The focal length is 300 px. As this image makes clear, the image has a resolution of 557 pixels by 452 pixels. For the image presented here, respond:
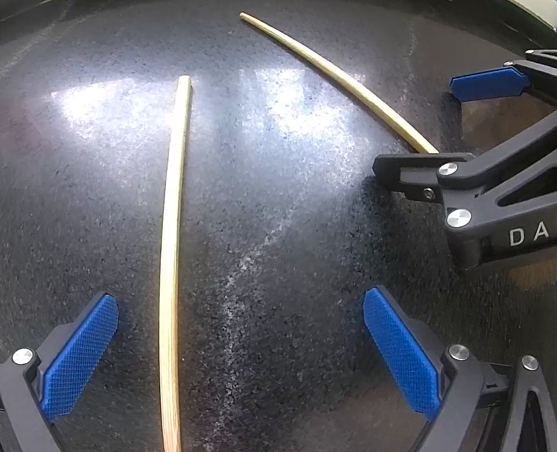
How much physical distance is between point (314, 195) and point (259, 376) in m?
0.087

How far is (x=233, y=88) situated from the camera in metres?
0.161

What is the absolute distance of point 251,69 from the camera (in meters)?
0.167

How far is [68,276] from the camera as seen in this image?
0.384 feet

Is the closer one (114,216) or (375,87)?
(114,216)

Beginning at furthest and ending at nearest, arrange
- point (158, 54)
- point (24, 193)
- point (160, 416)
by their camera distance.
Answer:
point (158, 54)
point (24, 193)
point (160, 416)

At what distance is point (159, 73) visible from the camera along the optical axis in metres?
0.160

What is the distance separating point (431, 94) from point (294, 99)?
107 millimetres

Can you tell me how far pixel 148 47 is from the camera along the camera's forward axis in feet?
0.552

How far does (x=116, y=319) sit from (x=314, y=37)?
21.5 centimetres

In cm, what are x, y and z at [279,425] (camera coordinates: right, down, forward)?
(0.4, 8.7, 10.9)

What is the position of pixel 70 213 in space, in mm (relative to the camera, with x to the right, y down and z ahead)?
(-106, -5, 126)

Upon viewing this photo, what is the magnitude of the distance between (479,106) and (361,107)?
11.8 cm

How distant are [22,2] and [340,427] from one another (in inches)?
20.51

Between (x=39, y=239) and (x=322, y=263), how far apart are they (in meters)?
0.146

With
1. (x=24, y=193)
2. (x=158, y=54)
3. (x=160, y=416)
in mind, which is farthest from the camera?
(x=158, y=54)

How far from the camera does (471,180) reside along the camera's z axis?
0.287 ft

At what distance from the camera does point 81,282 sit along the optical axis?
11.7 centimetres

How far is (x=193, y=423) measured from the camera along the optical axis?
105 mm

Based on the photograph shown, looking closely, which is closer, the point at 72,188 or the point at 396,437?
the point at 396,437

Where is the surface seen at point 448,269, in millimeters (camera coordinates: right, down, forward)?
(92, 24, 140)

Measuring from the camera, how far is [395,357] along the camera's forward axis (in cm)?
8.8

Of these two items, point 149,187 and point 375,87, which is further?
point 375,87
